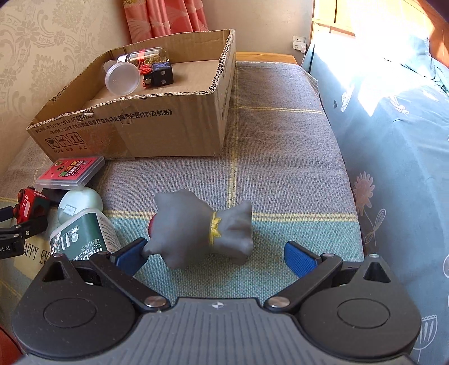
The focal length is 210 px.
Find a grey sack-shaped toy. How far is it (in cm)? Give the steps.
Pixel: (202, 227)
Edges: (149, 224), (253, 242)
Size in pixels = sqrt((253 - 149)^2 + (242 - 224)^2) = 106 px
Physical size ≈ 6.5 cm
Depth = focal length * physical size / size in pixels = 210 * 6.5 / 106 = 12.9 cm
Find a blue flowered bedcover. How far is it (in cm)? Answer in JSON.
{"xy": [393, 140], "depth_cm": 41.0}
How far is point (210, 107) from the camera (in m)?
0.156
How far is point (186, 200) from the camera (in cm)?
12.7
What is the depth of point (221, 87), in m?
0.174
